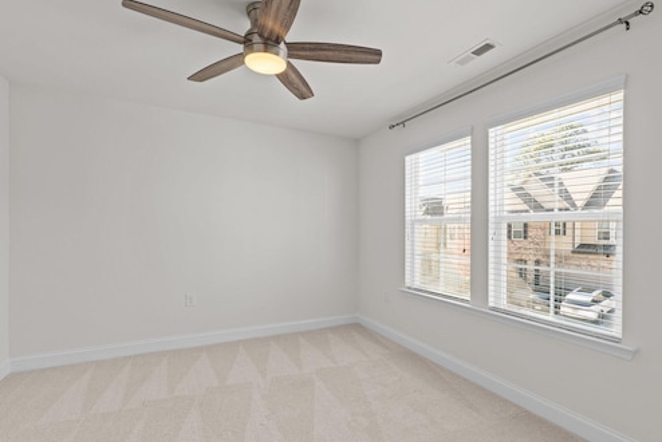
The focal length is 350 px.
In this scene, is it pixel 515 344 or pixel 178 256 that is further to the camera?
pixel 178 256

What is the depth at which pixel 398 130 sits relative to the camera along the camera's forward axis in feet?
12.8

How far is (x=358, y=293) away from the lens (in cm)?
473

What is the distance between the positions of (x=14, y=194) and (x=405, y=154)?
362 centimetres

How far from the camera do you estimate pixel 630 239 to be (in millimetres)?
1766

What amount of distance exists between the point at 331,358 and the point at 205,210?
2080mm

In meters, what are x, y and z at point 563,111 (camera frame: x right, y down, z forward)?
(1.53, -0.71, 2.20)

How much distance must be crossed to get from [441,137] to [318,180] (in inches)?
70.8

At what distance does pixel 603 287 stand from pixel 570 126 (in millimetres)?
1032

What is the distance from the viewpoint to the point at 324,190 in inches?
181

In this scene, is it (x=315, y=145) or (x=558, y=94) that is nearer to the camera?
(x=558, y=94)

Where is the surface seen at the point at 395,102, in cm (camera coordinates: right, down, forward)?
(64, -113, 339)

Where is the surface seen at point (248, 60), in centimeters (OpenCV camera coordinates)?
(-45, -89, 206)

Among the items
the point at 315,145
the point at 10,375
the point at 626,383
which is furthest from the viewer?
the point at 315,145

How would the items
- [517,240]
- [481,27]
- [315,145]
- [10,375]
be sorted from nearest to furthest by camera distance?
[481,27] → [517,240] → [10,375] → [315,145]

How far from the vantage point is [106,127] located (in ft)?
12.0

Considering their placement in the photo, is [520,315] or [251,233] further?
[251,233]

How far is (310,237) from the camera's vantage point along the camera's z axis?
450 cm

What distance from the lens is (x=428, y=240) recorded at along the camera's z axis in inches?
140

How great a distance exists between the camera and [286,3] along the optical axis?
1.67 m

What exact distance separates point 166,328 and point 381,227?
2.59 meters

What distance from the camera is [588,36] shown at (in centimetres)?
194

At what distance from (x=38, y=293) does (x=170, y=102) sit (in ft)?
6.95
